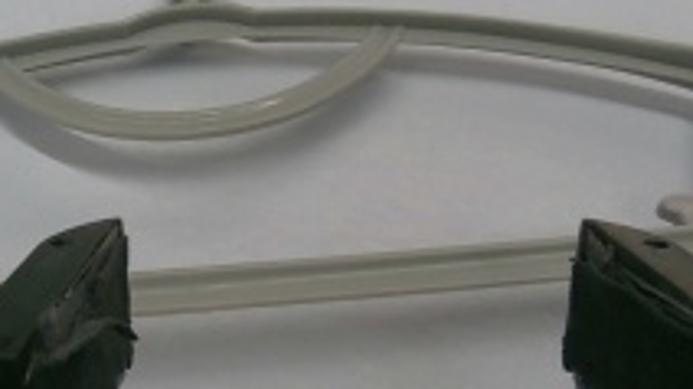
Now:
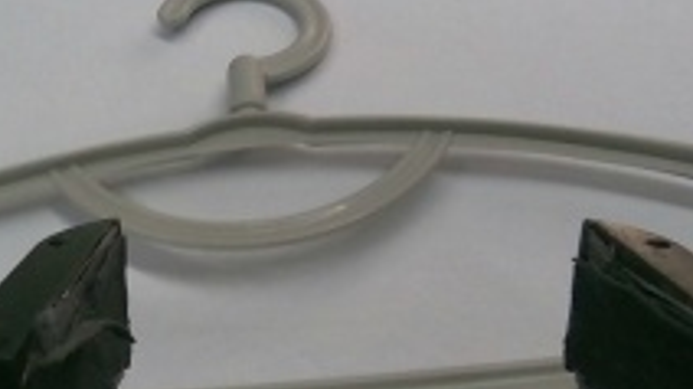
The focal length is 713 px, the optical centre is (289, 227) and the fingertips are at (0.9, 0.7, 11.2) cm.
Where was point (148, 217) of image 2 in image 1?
[85, 110]
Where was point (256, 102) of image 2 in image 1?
out of view
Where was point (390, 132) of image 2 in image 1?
[339, 26]
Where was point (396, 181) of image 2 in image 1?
[338, 76]
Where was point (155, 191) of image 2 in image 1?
[92, 86]
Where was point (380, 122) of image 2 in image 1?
[329, 16]
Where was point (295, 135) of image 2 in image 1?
[239, 29]
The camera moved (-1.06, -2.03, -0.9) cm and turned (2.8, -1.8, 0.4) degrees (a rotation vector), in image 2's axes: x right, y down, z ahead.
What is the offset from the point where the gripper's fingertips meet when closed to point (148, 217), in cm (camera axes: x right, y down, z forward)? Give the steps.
In image 1: (85, 110)
Lens distortion: small
Corrected for the turn = (85, 110) rotated by (-2.8, 1.8, -0.4) degrees = (110, 148)
Disparity in y = 148 - 217 = -69 px
Pixels from centre = 148 - 227 = -79 px
Depth = (focal length * move down - pixels from centre * move ahead) / disparity = (713 * (-2.03) - (-79) * (-0.9)) / (-69) = (-1447.39 - 71.1) / (-69) = -1518.49 / (-69) = 22.0 cm
Right of the camera = (x - centre x) * depth / focal length = (148 - 289) * 22.0 / 713 = -4.4 cm
Down from the camera = (y - centre y) * depth / focal length = (217 - 227) * 22.0 / 713 = -0.3 cm
Offset = (right, down, depth) - fingertips = (-4.4, -0.3, 22.0) - (0.9, 0.7, 11.2) = (-5.3, -1.0, 10.8) cm
Between the fingers? no
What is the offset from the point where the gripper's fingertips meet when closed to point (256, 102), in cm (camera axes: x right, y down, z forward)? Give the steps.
In image 1: out of view, so can't triangulate
Depth by eye ~ 23.1 cm
Right of the camera = (x - centre x) * depth / focal length = (256 - 289) * 23.1 / 713 = -1.1 cm
Down from the camera = (y - centre y) * depth / focal length = (102 - 227) * 23.1 / 713 = -4.0 cm
Offset = (right, down, depth) - fingertips = (-1.1, -4.0, 23.1) - (0.9, 0.7, 11.2) = (-2.0, -4.7, 11.9) cm
Between the fingers? no
